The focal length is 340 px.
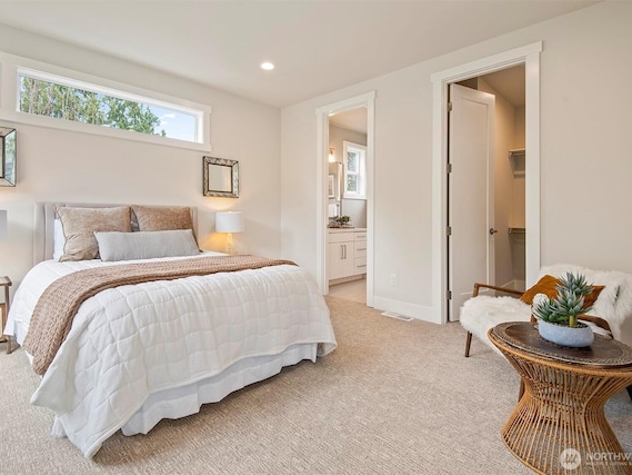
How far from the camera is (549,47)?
2870mm

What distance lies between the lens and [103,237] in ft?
9.44

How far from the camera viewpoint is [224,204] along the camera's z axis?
4.47m

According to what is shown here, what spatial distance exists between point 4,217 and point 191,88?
2.42 metres

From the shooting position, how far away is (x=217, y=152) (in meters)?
4.37

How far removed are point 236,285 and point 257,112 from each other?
11.2 ft

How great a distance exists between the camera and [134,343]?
1.58 m

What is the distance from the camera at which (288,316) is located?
2.31 meters

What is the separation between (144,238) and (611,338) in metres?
3.39

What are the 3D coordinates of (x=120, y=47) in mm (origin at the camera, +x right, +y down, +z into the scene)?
(-1888, -1831, 3226)

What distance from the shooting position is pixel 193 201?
4142 mm

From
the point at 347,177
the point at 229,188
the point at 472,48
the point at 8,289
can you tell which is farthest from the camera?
the point at 347,177

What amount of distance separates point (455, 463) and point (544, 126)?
271cm

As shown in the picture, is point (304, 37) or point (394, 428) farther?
point (304, 37)

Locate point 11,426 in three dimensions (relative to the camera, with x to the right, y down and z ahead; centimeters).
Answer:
(-154, 95, 168)

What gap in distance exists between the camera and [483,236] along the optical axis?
3863 mm

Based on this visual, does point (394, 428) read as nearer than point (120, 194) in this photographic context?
Yes

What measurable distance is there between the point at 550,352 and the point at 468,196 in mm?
2482

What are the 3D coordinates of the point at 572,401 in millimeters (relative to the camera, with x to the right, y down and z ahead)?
(1099, 701, 1494)

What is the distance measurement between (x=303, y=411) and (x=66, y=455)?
112cm

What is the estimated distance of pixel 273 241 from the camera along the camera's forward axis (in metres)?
5.10

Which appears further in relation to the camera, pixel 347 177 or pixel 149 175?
pixel 347 177

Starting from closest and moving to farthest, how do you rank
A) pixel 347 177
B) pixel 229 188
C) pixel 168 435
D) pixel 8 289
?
pixel 168 435 → pixel 8 289 → pixel 229 188 → pixel 347 177
